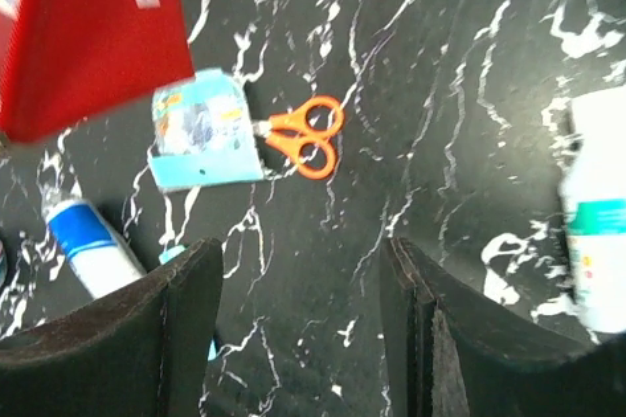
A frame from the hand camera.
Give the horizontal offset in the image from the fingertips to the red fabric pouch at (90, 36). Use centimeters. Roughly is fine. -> 7 left
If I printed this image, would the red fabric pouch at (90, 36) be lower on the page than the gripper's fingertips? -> No.
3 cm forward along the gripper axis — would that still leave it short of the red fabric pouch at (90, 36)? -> Yes.
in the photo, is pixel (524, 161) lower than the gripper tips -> No.
